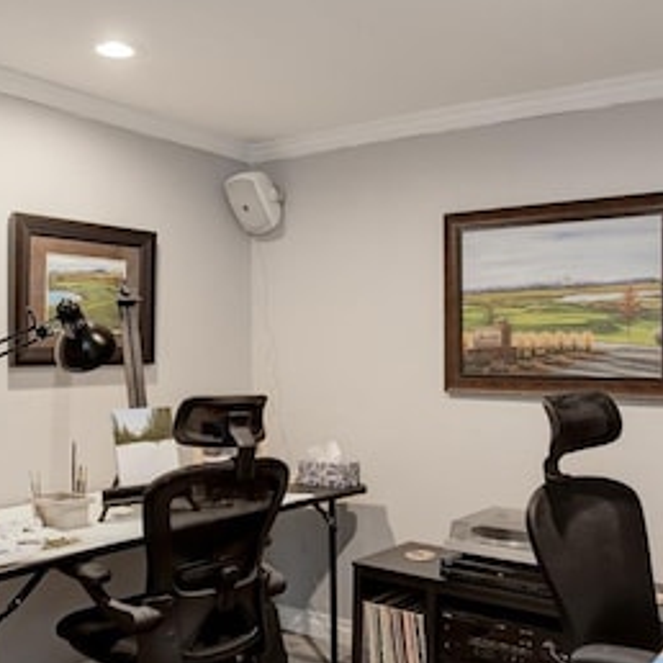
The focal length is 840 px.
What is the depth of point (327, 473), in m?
3.58
